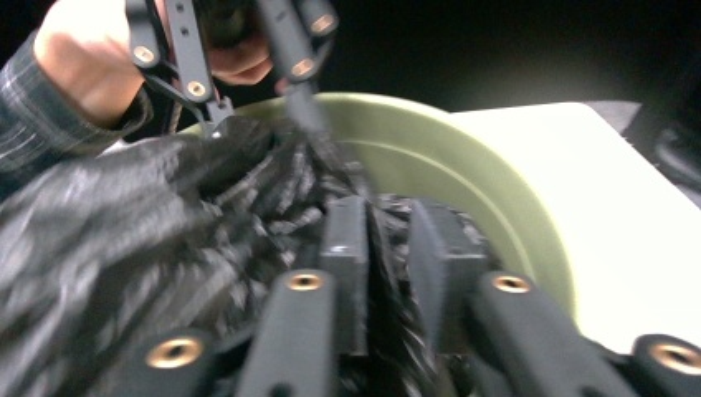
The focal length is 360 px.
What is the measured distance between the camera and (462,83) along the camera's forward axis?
1.206m

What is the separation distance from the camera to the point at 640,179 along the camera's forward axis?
0.441 metres

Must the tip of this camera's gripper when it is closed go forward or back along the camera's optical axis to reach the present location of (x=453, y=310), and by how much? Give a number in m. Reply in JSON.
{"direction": "back", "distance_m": 0.038}

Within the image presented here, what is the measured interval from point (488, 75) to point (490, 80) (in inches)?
0.83

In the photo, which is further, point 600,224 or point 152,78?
point 600,224

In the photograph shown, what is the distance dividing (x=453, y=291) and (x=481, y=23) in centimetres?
119.5

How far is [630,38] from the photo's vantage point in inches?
45.09

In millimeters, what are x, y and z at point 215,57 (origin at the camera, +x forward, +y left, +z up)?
(186, 70, 73)

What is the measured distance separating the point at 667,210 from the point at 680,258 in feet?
0.226

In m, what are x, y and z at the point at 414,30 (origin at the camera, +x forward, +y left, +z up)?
(1.067, -0.191, 0.500)

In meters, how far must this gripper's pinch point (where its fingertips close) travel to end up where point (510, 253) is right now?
0.107

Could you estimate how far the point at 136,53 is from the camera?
0.441 feet

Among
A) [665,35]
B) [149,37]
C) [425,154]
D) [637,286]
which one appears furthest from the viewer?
[665,35]

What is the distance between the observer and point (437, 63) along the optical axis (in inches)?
45.14

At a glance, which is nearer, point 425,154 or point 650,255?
point 425,154

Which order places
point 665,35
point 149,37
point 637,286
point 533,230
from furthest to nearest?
1. point 665,35
2. point 637,286
3. point 533,230
4. point 149,37

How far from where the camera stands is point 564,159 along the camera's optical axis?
47.0cm

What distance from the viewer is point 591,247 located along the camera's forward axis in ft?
1.223

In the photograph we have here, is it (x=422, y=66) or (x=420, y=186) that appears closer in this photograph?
(x=420, y=186)

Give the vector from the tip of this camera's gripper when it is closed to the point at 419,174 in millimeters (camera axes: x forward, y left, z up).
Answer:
(121, -36, 22)

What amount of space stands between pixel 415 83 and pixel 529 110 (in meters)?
0.684

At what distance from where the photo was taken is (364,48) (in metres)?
1.088

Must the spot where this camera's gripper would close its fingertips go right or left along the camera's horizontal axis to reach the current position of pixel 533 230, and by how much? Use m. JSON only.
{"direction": "right", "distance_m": 0.077}

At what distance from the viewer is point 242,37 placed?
0.185m

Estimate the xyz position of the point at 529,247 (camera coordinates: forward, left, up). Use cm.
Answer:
(17.2, -8.6, -2.3)

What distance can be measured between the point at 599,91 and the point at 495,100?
38.8 cm

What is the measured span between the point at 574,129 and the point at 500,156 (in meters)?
0.420
